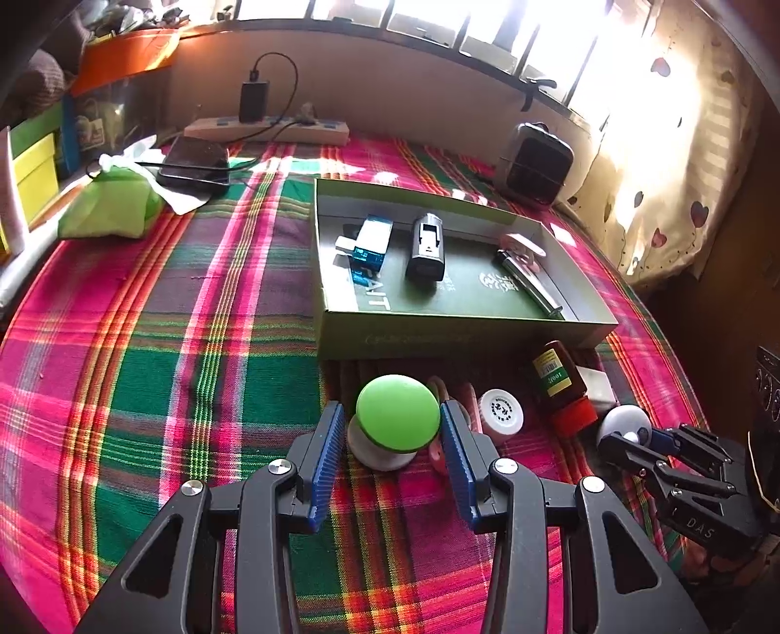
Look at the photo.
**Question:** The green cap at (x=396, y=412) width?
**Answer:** Roughly 3.3 centimeters

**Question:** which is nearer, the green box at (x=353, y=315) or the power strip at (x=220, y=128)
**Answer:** The green box

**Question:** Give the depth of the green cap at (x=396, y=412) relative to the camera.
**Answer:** Roughly 11.2 centimeters

